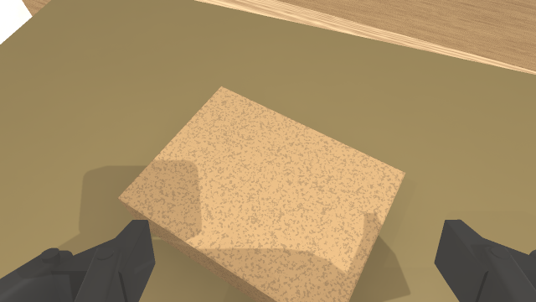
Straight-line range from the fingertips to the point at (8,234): eighteen centimetres.
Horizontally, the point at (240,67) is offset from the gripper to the left.
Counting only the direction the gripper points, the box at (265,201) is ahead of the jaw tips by five centimetres.
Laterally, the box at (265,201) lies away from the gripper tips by one centimetre left.
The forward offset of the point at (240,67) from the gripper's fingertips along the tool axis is eighteen centimetres.
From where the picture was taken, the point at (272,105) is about twenty-five centimetres away.
